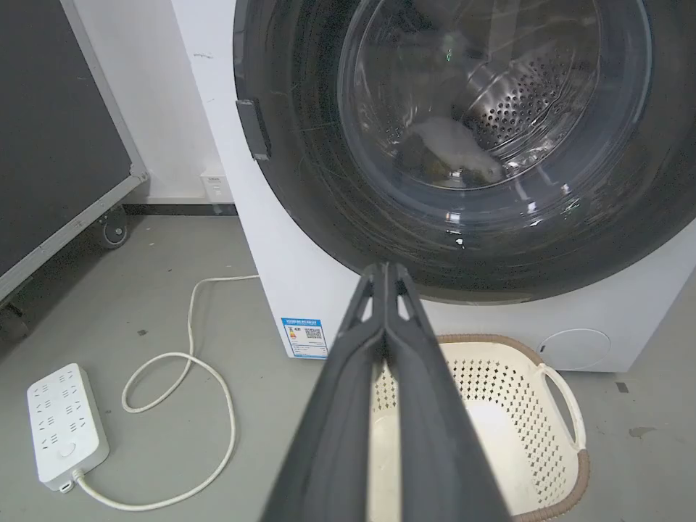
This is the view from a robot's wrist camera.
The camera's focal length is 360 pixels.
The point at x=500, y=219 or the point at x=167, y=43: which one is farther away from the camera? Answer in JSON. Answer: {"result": "point at x=167, y=43"}
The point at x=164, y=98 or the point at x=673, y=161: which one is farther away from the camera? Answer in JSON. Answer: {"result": "point at x=164, y=98"}
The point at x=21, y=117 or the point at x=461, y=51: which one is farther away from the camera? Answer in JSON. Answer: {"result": "point at x=21, y=117"}
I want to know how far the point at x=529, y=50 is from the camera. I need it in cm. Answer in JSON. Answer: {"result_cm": 33.5}
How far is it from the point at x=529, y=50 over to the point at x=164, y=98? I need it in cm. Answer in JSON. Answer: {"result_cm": 98.7}
